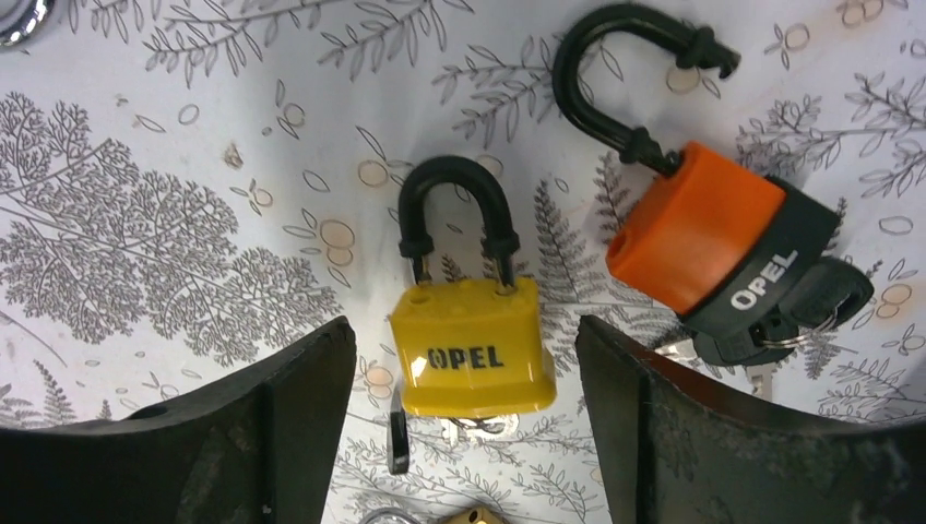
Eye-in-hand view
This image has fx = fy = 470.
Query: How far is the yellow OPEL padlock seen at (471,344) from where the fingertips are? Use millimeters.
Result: 13 mm
